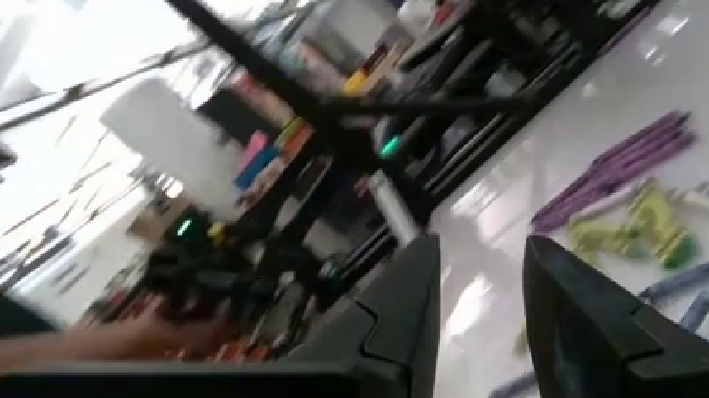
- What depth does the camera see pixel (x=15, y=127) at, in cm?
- roughly 342.7 centimetres
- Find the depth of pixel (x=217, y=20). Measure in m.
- roughly 0.727 metres
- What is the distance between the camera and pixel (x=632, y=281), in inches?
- roughly 11.6 inches
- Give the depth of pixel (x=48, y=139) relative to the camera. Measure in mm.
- roughly 3465 millimetres
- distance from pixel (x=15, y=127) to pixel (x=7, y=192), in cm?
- roughly 38.4 centimetres
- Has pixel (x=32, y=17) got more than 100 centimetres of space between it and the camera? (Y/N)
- Y
